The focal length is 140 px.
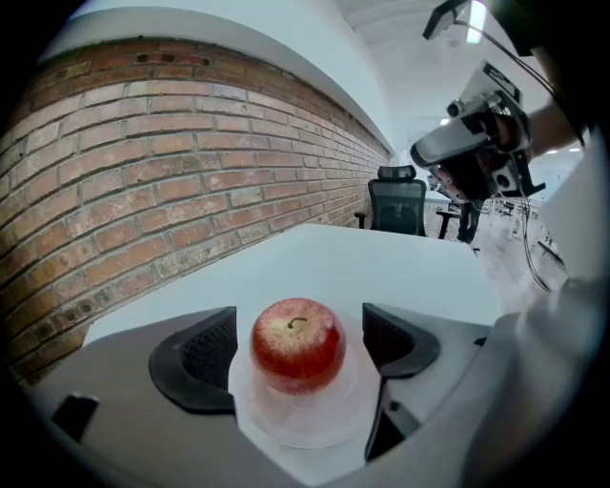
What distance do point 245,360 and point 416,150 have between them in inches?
11.34

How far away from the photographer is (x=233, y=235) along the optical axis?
0.399m

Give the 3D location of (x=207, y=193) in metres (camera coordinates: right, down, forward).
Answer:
(-0.250, -0.126, 0.325)

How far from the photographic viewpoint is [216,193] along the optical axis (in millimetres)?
344

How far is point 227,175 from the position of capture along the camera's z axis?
1.169ft

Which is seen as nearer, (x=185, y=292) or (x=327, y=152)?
(x=185, y=292)

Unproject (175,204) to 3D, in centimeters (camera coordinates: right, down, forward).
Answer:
(-30.2, -9.0, 27.0)

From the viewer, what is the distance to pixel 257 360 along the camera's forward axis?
6.6 centimetres

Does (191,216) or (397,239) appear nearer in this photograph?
(191,216)

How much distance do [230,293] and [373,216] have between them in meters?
1.240

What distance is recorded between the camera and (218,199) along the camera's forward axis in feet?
1.153

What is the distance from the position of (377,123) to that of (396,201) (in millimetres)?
772

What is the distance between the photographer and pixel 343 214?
0.940m

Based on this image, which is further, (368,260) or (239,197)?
(239,197)

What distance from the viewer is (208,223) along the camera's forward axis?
0.340 metres

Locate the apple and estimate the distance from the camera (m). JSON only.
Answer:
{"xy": [298, 343], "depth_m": 0.066}

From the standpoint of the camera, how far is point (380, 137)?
132.6 cm

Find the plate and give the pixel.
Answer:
(296, 427)

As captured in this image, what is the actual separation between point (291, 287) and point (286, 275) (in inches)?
1.54

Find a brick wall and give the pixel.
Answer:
[144, 161]
